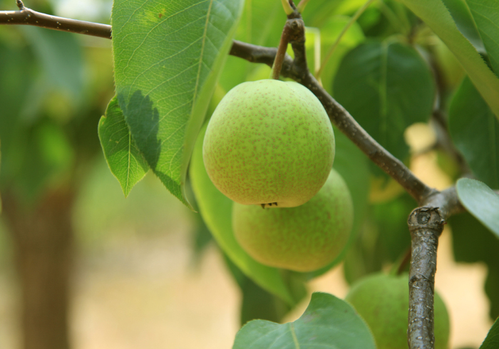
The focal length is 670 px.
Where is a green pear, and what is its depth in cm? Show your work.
Pixel: (269, 144)
Opposite edges: (202, 152), (333, 137)
Size in the image = √((333 − 202)² + (152 − 137)²) = 132 px
Real size ≈ 5.8 cm
Depth = focal length × real size ÷ size in the image = 670 × 5.8 ÷ 132 = 29.4 cm
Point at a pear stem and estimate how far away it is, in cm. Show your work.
Pixel: (281, 50)
Opposite edges: (274, 79), (289, 19)
Size in the image = √((289 − 274)² + (79 − 19)²) = 62 px
Real size ≈ 2.9 cm
Depth = focal length × real size ÷ size in the image = 670 × 2.9 ÷ 62 = 31.3 cm
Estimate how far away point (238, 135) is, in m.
0.292
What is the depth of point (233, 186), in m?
0.300
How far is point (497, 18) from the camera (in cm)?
31.4
